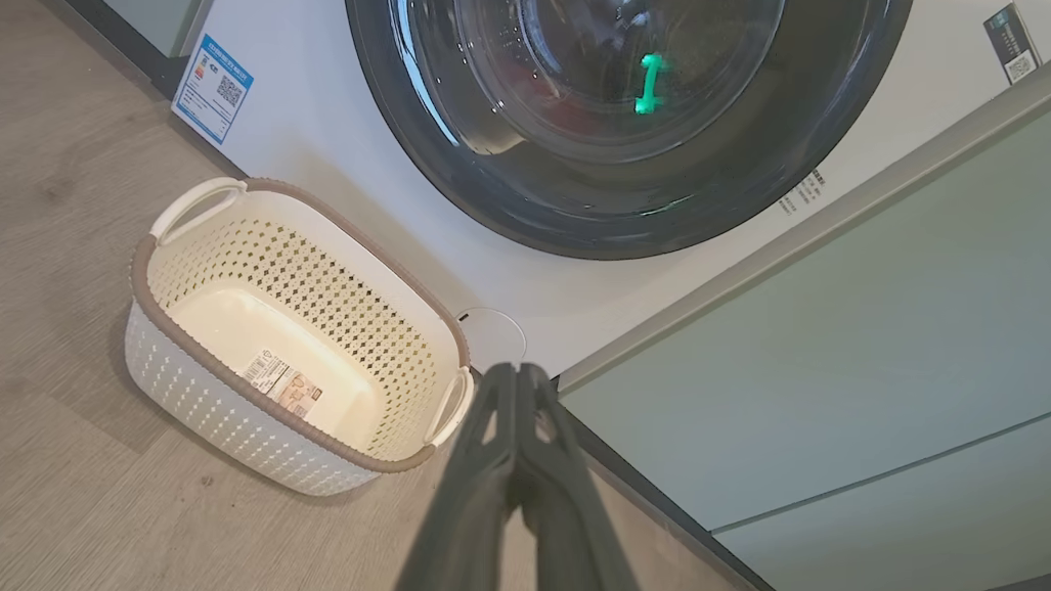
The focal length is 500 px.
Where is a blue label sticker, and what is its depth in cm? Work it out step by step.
Location: (212, 94)
Opposite edges: (188, 76), (242, 103)
Size in the image = √((242 - 188)² + (103 - 76)²) = 60 px
Real size ≈ 7.3 cm
Distance = focal length · real size / size in the image = 500 · 7.3 / 60 = 60.8 cm
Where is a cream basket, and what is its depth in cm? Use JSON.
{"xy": [275, 304], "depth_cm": 58.9}
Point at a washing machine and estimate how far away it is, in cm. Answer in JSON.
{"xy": [576, 127], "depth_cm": 52.1}
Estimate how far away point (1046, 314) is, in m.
0.535
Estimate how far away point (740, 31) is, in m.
0.442
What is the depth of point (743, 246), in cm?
55.2
